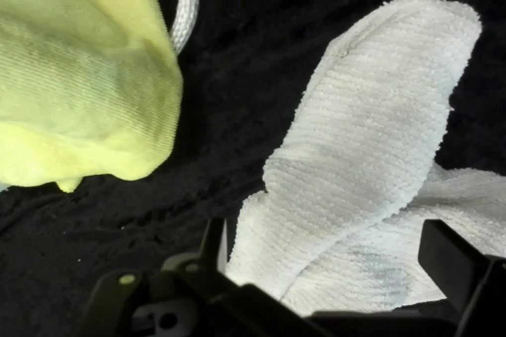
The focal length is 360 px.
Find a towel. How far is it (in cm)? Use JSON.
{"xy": [330, 224], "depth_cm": 18.6}
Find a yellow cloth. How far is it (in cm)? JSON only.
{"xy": [58, 75], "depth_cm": 18.4}
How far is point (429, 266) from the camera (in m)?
0.151
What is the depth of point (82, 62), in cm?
19.1
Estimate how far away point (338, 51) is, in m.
0.226
